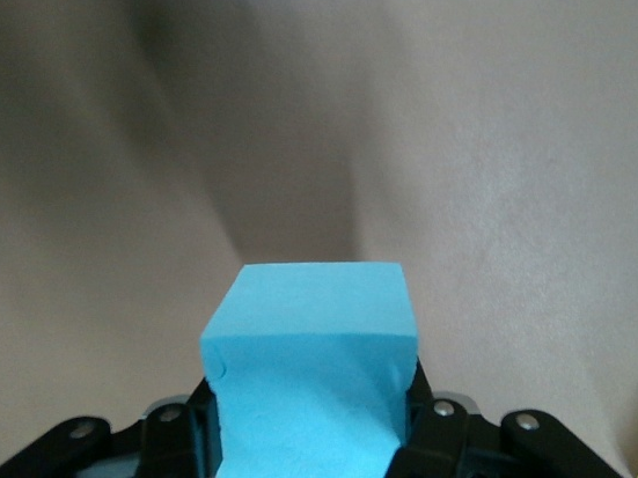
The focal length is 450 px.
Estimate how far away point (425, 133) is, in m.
0.229
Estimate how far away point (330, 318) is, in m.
0.129
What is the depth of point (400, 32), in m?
0.220
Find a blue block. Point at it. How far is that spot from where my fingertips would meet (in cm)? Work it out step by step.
Where the fingertips would meet: pixel (319, 365), depth ≈ 16.4 cm
Blue block: pixel (308, 344), depth ≈ 12.0 cm
Forward = object depth - fingertip depth = 12.0 - 16.4 = -4.4 cm
Right of the fingertips ≈ 0.0 cm
Down from the fingertips ≈ -2.2 cm
Distance = sqrt(forward^2 + right^2 + down^2) = sqrt((-4.4)^2 + 0.0^2 + (-2.2)^2) = 4.9 cm
